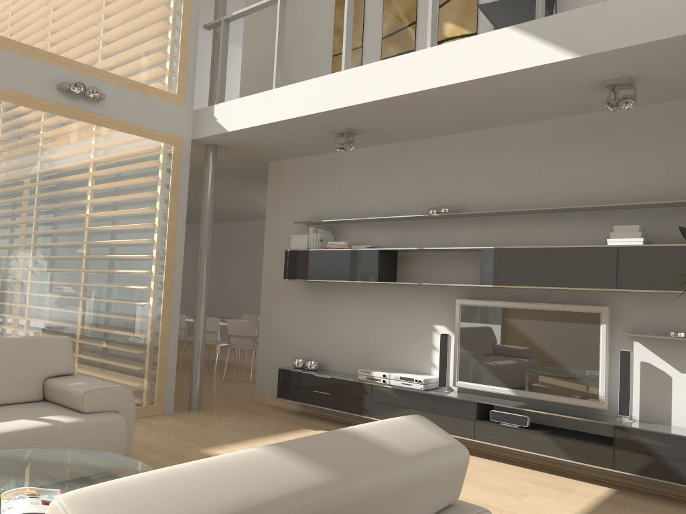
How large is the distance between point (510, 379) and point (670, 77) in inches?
94.8

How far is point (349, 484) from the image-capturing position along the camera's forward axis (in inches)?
57.0

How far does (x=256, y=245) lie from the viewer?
12.5m

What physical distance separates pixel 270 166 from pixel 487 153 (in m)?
2.70

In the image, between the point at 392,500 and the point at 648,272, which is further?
the point at 648,272

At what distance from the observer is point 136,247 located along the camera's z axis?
5480 mm

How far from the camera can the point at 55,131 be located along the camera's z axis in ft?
16.1

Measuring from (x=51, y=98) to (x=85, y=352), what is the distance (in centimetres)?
214

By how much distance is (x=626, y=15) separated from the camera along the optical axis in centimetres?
335

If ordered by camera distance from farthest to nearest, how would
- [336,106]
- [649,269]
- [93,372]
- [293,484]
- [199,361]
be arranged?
[199,361] → [93,372] → [336,106] → [649,269] → [293,484]

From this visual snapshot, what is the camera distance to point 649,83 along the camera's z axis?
3860mm

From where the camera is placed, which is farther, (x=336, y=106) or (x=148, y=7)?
(x=148, y=7)

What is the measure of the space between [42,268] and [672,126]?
4.90m

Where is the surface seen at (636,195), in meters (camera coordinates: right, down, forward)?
(2.11, -0.45, 4.27)

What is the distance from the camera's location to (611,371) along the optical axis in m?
4.28

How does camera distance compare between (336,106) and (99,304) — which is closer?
(336,106)

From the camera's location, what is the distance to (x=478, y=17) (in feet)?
17.1

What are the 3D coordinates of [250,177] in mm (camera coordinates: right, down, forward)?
(-1201, -1044, 7748)

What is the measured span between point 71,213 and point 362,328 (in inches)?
110

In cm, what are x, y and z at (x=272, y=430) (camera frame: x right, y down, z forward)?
(-62, 154, 525)

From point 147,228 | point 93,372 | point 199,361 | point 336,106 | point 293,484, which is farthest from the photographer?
point 199,361

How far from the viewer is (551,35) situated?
11.9ft

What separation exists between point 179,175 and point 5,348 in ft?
8.19
